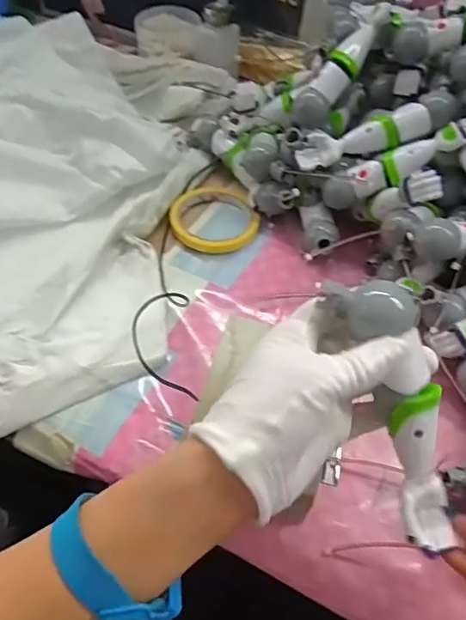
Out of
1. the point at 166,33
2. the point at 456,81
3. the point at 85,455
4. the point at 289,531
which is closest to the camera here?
the point at 289,531

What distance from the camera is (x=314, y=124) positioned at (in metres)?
0.497

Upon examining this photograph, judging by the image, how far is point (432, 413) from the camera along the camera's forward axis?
26.7 cm

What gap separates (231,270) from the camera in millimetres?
508

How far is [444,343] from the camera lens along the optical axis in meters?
0.395

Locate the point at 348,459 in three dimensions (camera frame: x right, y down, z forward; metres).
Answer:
(0.089, 0.115, 0.382)

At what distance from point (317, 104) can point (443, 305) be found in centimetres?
23.1

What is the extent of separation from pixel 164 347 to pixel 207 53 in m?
0.500

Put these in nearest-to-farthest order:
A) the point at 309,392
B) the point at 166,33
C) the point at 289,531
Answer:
the point at 309,392 < the point at 289,531 < the point at 166,33

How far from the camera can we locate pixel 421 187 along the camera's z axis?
411 mm

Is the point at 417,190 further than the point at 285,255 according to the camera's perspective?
No

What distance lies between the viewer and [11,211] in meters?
0.540

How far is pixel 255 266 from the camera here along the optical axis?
19.91 inches

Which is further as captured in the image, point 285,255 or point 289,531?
point 285,255

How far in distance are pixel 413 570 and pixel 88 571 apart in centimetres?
22.3

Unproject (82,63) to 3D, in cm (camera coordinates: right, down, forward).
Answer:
(-19.4, -32.0, 64.2)

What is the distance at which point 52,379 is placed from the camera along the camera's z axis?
404 millimetres

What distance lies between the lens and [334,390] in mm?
234

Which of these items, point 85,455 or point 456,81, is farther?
point 456,81

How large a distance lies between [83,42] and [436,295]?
553 mm

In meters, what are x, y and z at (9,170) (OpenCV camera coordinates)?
(-0.246, -0.153, 0.545)

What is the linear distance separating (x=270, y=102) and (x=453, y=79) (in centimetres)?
18.7

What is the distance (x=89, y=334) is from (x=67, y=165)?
0.757 ft
